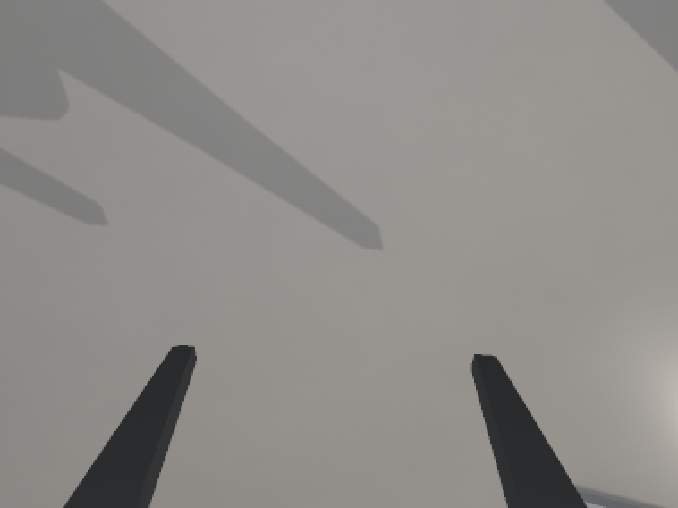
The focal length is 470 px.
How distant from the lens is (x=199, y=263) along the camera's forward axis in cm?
14.4

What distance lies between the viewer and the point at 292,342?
15.2cm

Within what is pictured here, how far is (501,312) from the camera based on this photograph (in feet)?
0.472

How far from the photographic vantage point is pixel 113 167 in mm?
134

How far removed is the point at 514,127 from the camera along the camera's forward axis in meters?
0.123

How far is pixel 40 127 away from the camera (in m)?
0.130

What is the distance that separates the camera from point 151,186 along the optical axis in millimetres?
135

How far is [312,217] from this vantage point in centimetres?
13.6

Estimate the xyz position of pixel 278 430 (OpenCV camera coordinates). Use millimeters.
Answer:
(-21, 60, 166)

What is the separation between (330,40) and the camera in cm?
11.7
